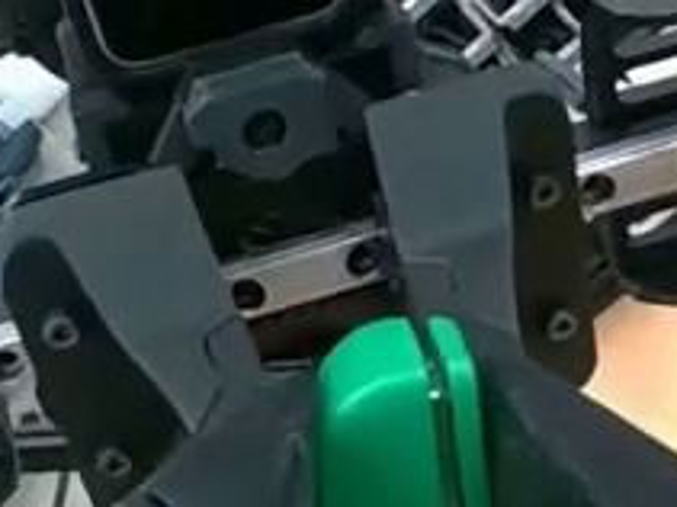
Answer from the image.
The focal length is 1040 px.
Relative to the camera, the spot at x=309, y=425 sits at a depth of 9.0 cm.
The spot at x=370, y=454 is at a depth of 10.0 cm.
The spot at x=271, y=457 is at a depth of 8.0 cm.
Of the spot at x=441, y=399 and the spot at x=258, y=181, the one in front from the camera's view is the spot at x=441, y=399.
